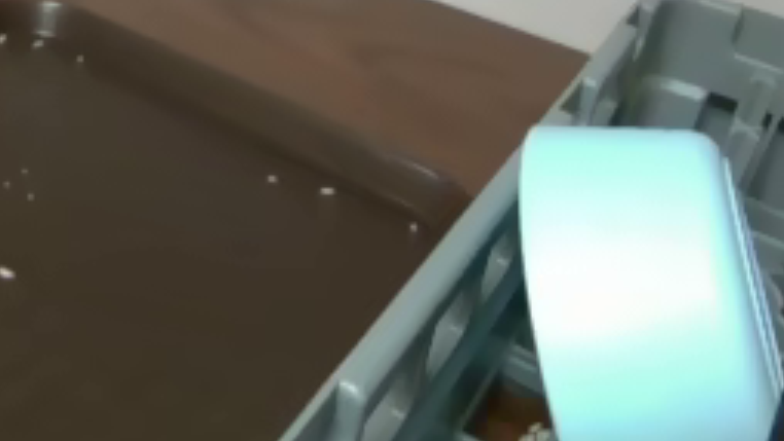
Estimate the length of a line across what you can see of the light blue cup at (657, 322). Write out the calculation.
Physical size ≈ 5.4 cm
Endpoints: (537, 349), (763, 300)
Apparent size = √((763 - 537)² + (349 - 300)²) = 231 px
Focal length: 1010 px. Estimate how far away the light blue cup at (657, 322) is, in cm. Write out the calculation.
Depth = focal length × physical size / apparent size = 1010 × 5.4 / 231 = 23.6 cm
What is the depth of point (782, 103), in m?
0.444
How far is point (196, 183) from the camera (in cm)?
43.6
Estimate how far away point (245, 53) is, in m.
0.556
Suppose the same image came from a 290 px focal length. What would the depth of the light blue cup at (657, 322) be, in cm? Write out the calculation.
Depth = focal length × physical size / apparent size = 290 × 5.4 / 231 = 6.8 cm
